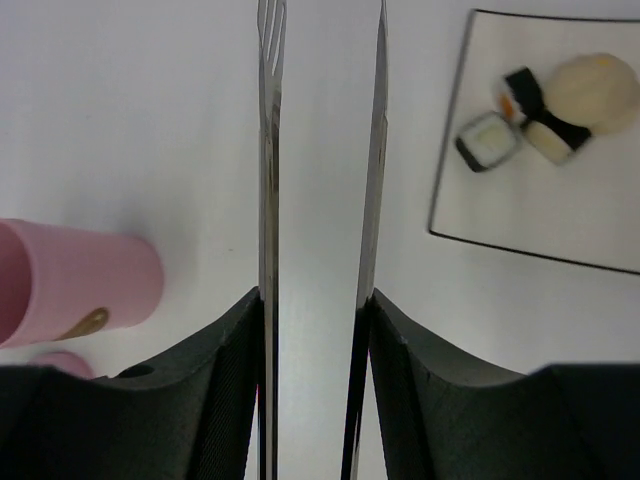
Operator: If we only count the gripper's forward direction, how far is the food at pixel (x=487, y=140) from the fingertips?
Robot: 0.218 metres
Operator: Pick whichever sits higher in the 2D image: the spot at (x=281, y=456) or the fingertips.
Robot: the fingertips
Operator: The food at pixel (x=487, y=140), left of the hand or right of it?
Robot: right
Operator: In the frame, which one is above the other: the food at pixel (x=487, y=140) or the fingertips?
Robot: the food at pixel (x=487, y=140)
